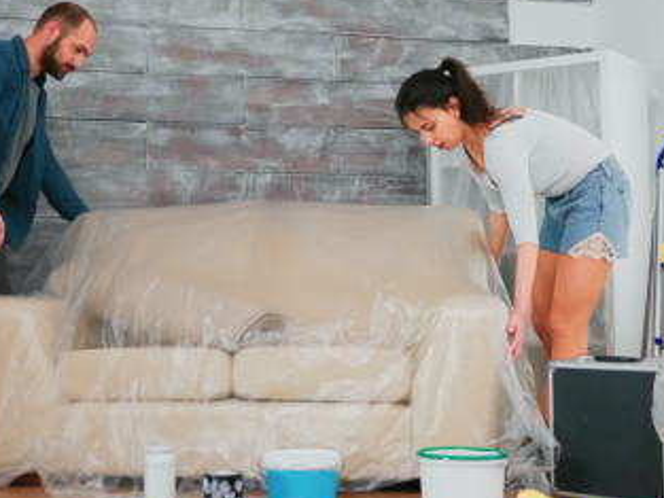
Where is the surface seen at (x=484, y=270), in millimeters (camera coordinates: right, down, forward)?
(414, 58, 3118)

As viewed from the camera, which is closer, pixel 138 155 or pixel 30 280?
pixel 30 280

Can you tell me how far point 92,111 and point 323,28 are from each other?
873mm

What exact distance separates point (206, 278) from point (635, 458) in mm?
1144

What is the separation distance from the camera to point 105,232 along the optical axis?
3179mm

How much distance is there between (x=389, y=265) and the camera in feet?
9.86

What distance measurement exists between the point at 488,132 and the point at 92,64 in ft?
5.05

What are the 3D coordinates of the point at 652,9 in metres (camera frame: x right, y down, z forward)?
(1.12, -0.84, 4.01)

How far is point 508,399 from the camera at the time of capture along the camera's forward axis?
110 inches

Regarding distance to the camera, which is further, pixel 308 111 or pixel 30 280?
pixel 308 111

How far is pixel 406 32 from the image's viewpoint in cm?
416

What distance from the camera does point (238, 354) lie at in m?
2.86

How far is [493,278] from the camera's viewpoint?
3114 mm

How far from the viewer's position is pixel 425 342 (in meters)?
2.82

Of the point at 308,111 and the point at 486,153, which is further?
the point at 308,111

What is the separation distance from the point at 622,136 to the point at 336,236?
1184mm

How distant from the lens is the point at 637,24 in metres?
4.10

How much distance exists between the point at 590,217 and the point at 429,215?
1.50ft

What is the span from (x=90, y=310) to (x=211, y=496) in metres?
0.78

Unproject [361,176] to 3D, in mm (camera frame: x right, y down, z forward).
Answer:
(105, -257, 4087)

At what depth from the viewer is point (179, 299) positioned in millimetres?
2921
